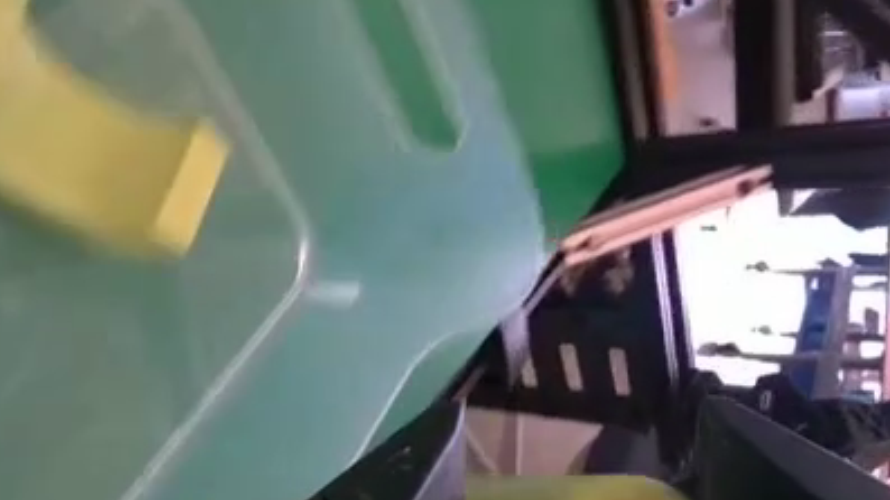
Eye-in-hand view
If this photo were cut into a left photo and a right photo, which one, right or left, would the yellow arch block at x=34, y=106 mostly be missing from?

Right

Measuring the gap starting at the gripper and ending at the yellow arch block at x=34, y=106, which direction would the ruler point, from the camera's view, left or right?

Left

